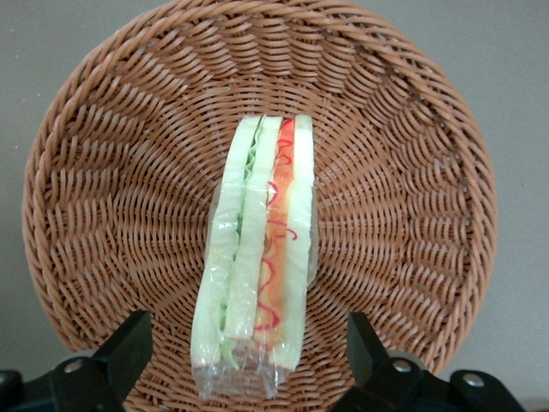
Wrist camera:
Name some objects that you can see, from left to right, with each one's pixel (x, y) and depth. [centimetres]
1. brown wicker basket: [125, 163]; 24.2 cm
2. wrapped sandwich: [248, 325]; 13.9 cm

